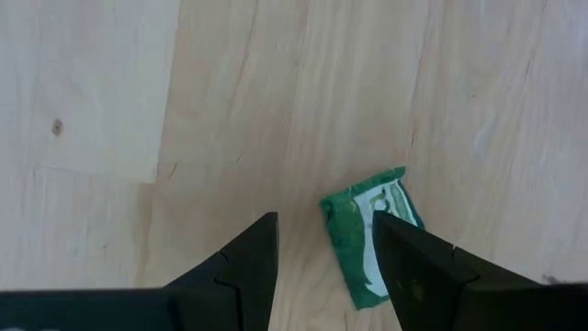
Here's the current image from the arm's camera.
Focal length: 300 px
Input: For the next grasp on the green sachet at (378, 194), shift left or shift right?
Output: Right
